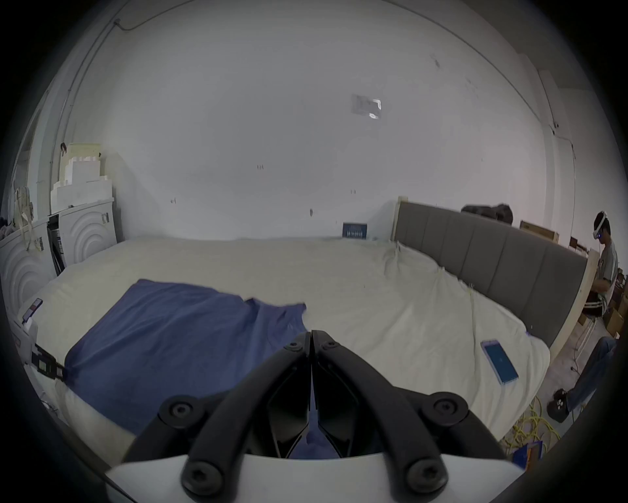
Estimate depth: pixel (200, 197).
1054 millimeters

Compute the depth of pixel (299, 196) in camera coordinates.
1142 millimeters

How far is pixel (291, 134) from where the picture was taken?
1009 millimeters

